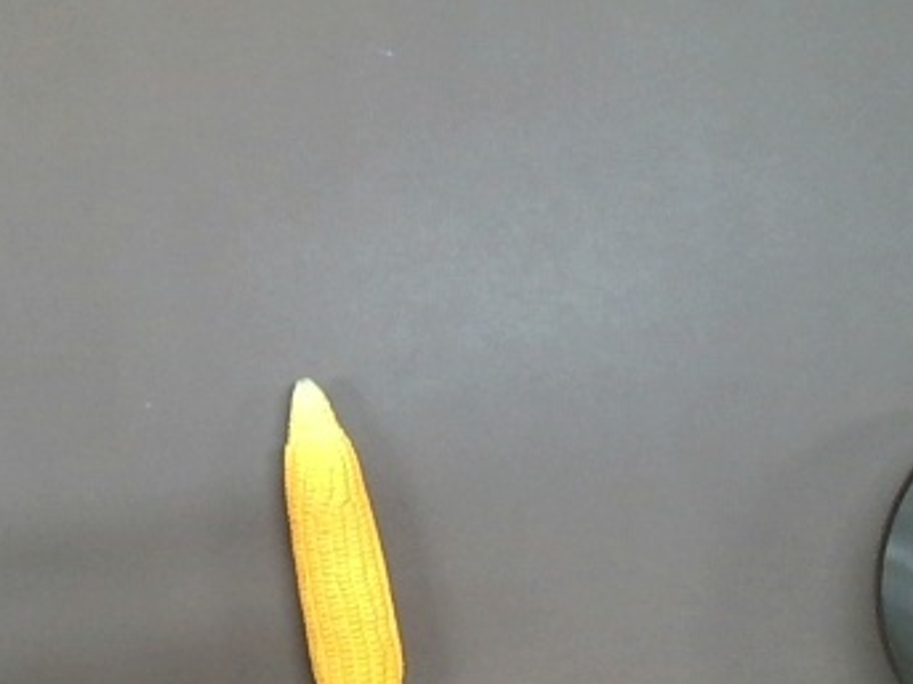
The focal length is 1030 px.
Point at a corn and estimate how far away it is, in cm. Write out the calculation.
Location: (350, 621)
Edge pixels: (297, 574), (384, 558)
Apparent size = sqrt((384 - 297)^2 + (574 - 558)^2) = 88 px
Real size ≈ 4.8 cm
Depth = focal length * real size / apparent size = 1030 * 4.8 / 88 = 56.2 cm
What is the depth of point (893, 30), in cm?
54.5
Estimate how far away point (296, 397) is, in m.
0.569
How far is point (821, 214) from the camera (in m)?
0.559
